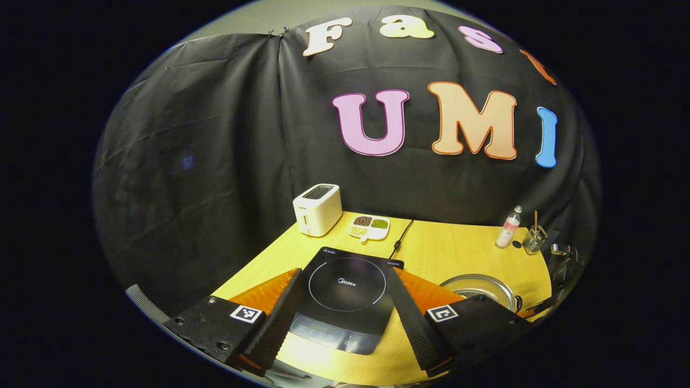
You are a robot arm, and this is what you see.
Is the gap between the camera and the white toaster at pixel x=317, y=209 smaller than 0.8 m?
Yep.

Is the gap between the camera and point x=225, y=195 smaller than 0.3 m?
Nope.

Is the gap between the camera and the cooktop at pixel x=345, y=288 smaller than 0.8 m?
Yep.

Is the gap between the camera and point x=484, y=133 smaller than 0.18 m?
Nope.

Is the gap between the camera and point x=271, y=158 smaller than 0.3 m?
Nope.

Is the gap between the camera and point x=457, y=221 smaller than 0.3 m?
Nope.

